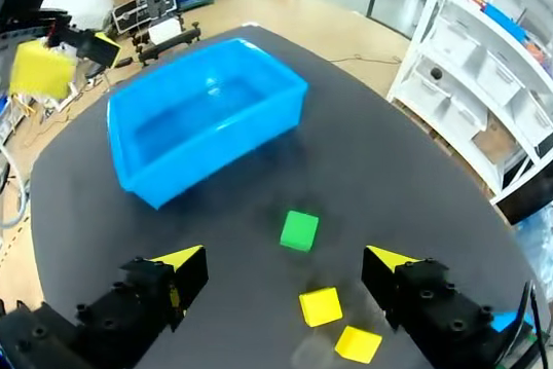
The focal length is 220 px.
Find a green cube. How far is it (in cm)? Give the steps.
Pixel: (299, 230)
Edge pixels: (282, 226), (314, 235)
Apparent size = sqrt((314 - 282)^2 + (235 - 226)^2) = 33 px
True size ≈ 3.0 cm
Distance from the camera = focal length * true size / apparent size = 220 * 3.0 / 33 = 20.0 cm
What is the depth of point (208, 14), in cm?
210.8
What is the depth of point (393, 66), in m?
1.63
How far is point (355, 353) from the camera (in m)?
0.14
